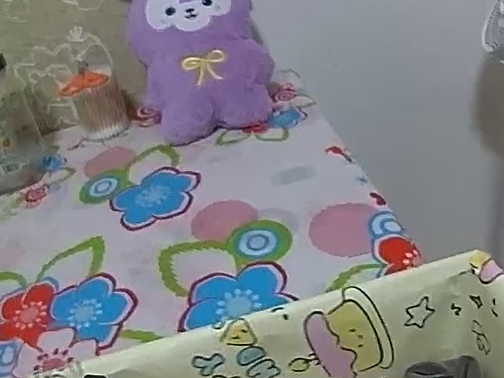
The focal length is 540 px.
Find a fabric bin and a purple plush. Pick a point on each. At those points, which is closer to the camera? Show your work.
Fabric bin: pixel (360, 340), depth ≈ 21.1 cm
Purple plush: pixel (201, 47), depth ≈ 51.8 cm
Depths: 21.1 < 51.8
Closer: fabric bin
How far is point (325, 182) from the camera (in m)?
0.45
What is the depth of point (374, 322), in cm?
20.9
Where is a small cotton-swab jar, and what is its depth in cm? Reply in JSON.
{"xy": [101, 106], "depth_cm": 57.8}
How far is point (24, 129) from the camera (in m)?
0.53
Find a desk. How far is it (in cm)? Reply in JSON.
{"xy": [238, 208], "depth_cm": 43.9}
